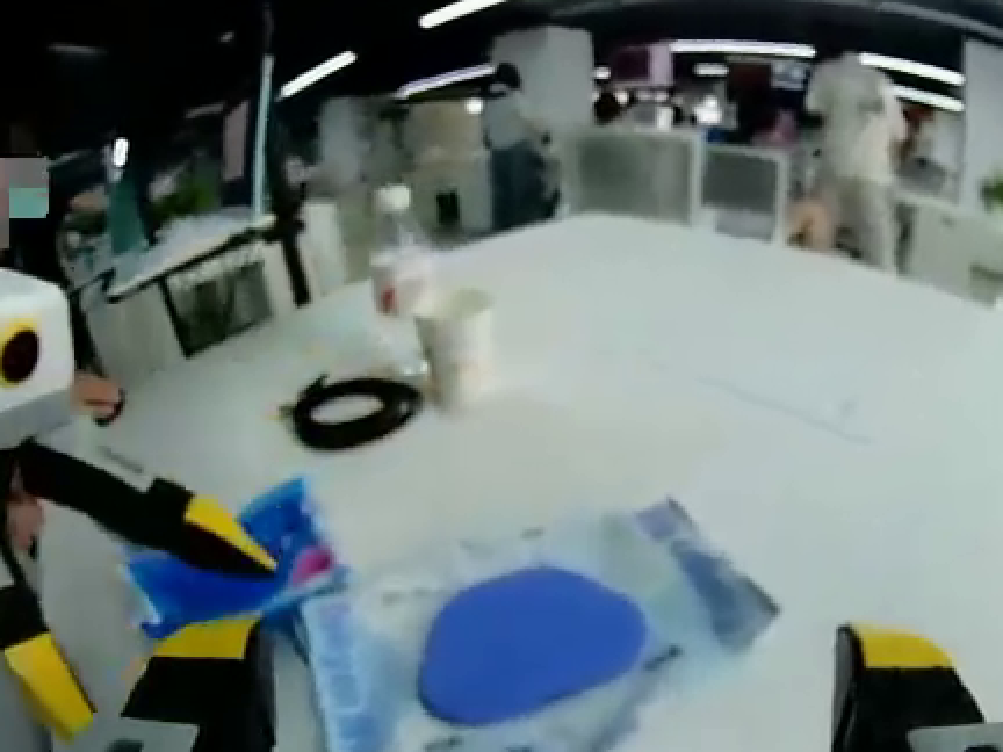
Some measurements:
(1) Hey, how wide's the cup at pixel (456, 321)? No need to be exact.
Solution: 6 centimetres.
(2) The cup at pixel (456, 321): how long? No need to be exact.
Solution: 10 centimetres.
